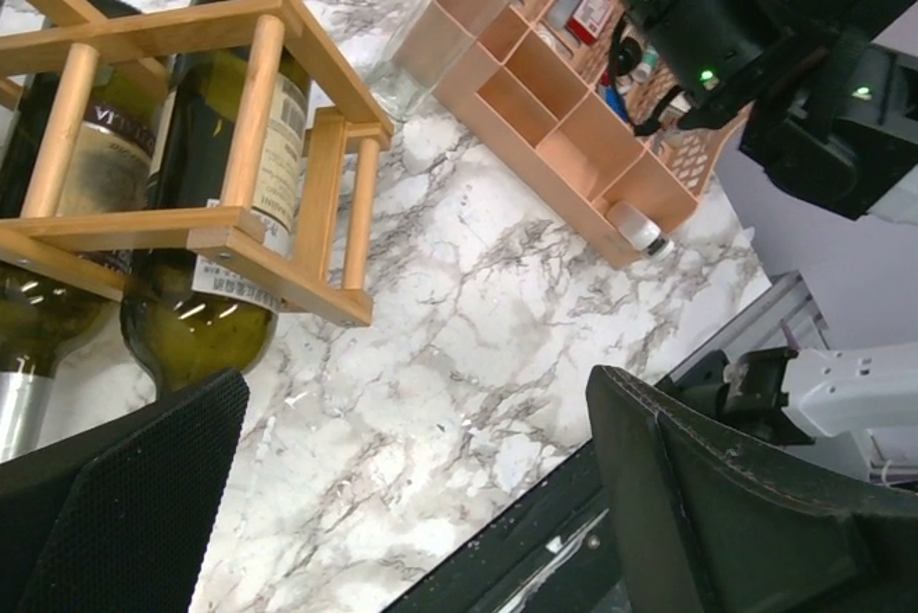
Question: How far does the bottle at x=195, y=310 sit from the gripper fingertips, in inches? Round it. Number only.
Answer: 7

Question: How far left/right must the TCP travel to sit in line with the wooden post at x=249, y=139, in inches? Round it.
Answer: left 3

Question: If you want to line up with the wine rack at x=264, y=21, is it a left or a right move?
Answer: left

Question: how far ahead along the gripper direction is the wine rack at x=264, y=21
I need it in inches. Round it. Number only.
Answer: 7

